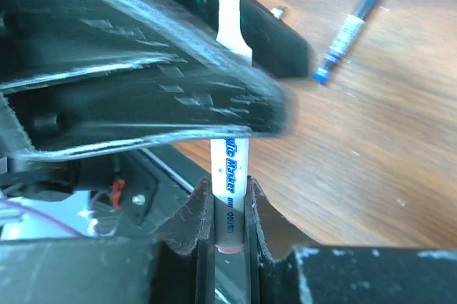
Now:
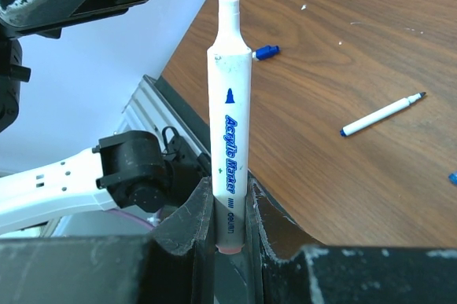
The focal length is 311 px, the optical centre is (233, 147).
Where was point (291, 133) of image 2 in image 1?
hidden
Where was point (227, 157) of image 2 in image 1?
moved
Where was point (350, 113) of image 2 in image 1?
hidden
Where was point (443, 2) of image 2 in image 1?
out of view
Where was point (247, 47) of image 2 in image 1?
moved
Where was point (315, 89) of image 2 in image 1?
hidden
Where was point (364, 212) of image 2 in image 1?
[257, 138]
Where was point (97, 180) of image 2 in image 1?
out of view
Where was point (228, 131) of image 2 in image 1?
moved
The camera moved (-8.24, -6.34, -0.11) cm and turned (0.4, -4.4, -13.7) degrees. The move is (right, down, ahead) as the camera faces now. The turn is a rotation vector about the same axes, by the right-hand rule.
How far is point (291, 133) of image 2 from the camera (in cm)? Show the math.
In image 1: hidden, so can't triangulate
Depth by eye ≈ 38.4 cm
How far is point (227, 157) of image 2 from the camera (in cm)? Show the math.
In image 1: it moved, so can't triangulate
Depth by eye ≈ 10.6 cm
